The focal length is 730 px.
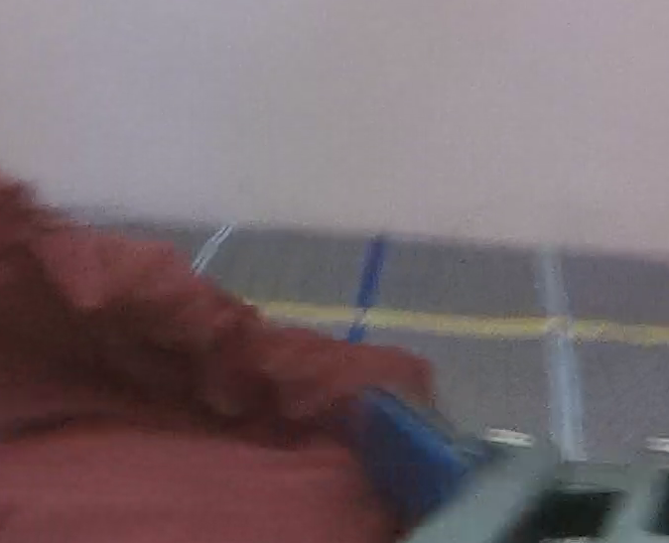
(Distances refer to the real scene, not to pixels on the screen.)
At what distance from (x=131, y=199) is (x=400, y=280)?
23.0cm

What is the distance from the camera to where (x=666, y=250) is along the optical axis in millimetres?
489

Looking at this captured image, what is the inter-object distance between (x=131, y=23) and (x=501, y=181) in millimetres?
291

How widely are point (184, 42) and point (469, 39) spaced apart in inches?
8.02

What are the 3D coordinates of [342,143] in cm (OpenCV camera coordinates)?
(0.7, -8.9, 51.5)

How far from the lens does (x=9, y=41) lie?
0.529 metres

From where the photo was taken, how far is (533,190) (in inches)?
19.79

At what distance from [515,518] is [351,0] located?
445mm

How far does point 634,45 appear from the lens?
45.0 centimetres

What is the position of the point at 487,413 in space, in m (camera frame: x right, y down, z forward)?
(0.077, 0.068, 0.350)

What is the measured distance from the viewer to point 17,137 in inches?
22.17

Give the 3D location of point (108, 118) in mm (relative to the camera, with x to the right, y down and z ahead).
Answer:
(-172, -119, 541)

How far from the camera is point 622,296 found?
0.438 meters

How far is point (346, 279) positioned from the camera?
489 millimetres

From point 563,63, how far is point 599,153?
0.066 meters

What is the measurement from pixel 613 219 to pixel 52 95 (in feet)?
1.438

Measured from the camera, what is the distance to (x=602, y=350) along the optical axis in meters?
0.389

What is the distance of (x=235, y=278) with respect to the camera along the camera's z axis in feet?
1.624
